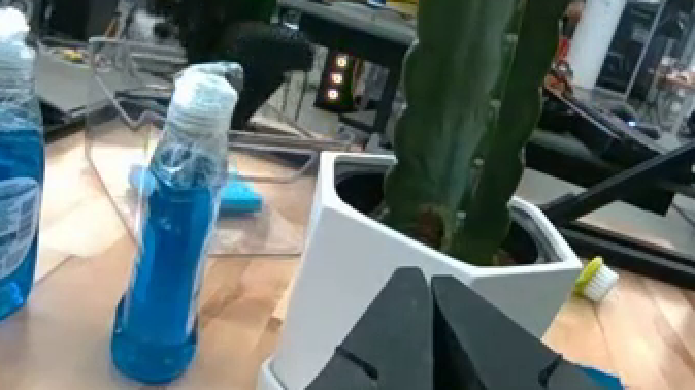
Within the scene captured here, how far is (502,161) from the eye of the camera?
297mm

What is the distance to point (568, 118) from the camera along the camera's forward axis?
1390 millimetres

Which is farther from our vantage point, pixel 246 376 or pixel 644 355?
pixel 644 355

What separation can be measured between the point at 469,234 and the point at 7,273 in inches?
9.99

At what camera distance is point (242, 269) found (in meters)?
0.51

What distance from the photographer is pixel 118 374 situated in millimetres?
375

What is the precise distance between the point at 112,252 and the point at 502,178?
1.021 ft

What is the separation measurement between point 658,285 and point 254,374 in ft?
1.90

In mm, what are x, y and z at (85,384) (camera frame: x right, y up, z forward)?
(-139, -101, 361)

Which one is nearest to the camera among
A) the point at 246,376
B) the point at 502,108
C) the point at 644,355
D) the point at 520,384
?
the point at 520,384

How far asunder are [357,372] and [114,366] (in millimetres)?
344

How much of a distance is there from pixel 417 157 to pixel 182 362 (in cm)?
17.9

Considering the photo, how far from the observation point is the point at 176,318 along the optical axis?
0.36 meters

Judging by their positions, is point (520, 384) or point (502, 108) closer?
point (520, 384)

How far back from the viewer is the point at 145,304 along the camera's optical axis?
1.163ft

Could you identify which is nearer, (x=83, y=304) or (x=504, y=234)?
(x=504, y=234)

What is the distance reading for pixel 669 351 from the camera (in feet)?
2.03

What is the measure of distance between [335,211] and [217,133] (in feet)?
0.30

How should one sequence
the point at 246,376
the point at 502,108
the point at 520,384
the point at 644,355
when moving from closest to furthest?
the point at 520,384
the point at 502,108
the point at 246,376
the point at 644,355

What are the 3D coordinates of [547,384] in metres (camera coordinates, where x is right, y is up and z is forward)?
(0.021, -0.019, 0.068)

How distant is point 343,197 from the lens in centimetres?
32.9

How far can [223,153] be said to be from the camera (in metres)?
0.34

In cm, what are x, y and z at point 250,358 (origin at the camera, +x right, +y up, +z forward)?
(-5.9, -10.0, 41.4)
